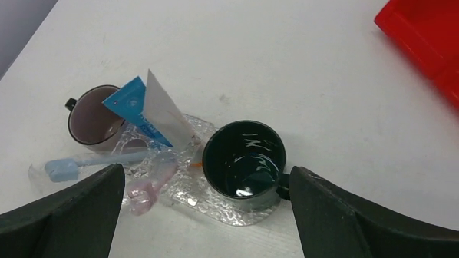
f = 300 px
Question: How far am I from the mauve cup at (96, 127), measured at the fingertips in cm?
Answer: 34.0 centimetres

